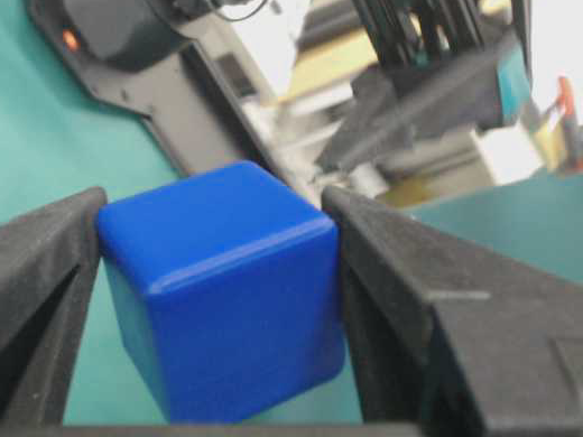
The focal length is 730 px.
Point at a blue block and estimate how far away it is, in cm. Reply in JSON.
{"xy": [220, 258], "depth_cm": 11.6}
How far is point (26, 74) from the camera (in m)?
0.559
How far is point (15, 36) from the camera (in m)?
0.559
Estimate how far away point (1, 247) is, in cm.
11.2
